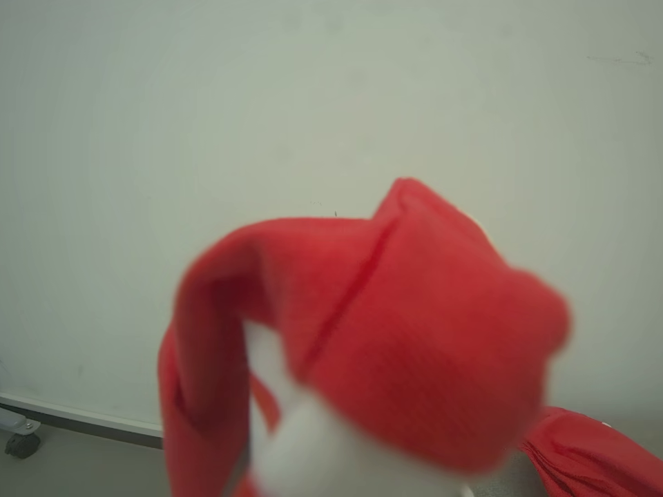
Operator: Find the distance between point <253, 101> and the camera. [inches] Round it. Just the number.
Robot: 23
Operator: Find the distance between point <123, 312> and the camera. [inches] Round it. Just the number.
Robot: 29
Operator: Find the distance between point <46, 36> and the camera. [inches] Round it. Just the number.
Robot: 25
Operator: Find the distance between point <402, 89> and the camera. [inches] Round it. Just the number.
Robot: 21
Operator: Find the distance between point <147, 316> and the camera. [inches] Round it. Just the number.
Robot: 29
